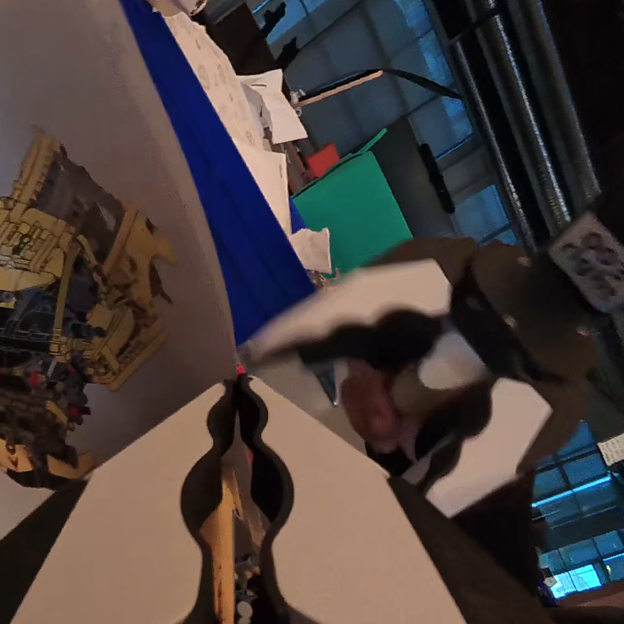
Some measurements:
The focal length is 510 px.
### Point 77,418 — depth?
Roughly 17 centimetres.

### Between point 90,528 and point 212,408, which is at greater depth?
I'd go with point 212,408.

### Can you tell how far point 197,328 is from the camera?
15 centimetres, roughly.

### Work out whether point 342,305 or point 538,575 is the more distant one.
Looks like point 538,575.

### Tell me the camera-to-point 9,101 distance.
It's about 15 centimetres away.

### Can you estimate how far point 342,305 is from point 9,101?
Straight line: 12 centimetres.

